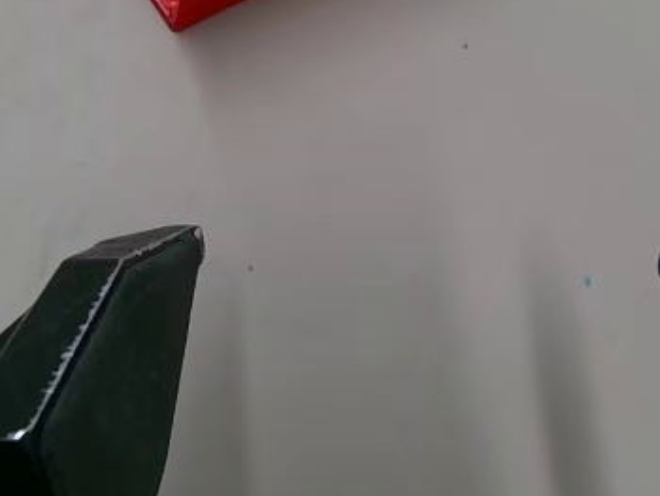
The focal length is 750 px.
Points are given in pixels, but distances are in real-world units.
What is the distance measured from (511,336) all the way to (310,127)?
6.7cm

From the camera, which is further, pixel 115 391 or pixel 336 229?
pixel 336 229

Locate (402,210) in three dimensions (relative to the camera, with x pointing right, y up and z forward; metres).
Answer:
(0.017, 0.009, 0.172)

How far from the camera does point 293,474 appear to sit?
15.2 centimetres

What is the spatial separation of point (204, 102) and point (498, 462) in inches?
4.07

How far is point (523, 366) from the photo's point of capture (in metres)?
0.17

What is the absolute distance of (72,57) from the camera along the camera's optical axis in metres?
0.16

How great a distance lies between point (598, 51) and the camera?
19.7 centimetres

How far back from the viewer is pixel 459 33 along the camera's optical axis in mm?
187

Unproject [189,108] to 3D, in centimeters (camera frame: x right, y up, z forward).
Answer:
(-3.1, 3.1, 16.7)

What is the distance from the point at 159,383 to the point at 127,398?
0.41 inches

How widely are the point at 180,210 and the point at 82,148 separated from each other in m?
0.02

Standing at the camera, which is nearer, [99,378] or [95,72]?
[99,378]

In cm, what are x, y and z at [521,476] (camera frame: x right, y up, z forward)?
(4.2, -5.0, 16.3)

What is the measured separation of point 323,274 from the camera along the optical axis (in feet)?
0.54

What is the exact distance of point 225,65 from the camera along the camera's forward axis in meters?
0.17

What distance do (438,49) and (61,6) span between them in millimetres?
89

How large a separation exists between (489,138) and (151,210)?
3.25 inches

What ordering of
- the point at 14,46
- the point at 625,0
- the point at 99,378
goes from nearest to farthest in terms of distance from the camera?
the point at 99,378
the point at 14,46
the point at 625,0

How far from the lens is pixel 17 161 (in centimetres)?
15.6

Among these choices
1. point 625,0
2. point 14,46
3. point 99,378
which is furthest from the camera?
point 625,0

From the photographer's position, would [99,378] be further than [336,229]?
No

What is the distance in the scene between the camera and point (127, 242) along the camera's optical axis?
0.312ft
